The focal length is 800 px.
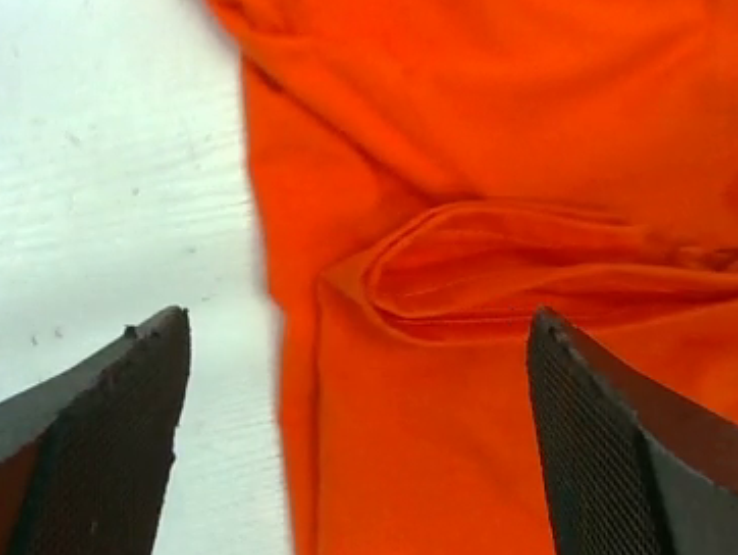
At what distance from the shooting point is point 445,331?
0.877 ft

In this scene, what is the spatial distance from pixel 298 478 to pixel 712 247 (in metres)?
0.177

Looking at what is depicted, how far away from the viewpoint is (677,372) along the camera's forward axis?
0.300 meters

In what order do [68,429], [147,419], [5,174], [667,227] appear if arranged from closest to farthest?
[68,429], [147,419], [5,174], [667,227]

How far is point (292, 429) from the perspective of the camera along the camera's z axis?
0.282m

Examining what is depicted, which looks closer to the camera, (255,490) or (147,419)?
(147,419)

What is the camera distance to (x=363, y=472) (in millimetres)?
284

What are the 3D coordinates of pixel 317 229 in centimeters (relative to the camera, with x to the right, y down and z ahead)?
(-1.8, -1.7, 27.8)

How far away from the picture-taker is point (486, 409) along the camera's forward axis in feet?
0.945

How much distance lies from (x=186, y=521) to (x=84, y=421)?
0.197 metres

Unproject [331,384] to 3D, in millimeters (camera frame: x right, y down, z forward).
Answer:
(-13, 37, 280)

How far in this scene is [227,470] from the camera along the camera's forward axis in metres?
0.283

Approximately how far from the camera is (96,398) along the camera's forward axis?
0.342 feet

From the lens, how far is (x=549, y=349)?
13.4cm

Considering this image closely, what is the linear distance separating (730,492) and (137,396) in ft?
0.268

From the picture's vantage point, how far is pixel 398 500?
11.28 inches

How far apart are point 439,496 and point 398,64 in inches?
6.08

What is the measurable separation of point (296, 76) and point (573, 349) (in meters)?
0.171

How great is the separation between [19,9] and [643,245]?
0.234 m

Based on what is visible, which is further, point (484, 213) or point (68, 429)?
point (484, 213)

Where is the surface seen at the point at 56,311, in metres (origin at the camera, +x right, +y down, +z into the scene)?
(-0.105, 0.011, 0.270)

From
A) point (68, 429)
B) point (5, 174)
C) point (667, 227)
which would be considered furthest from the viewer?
point (667, 227)
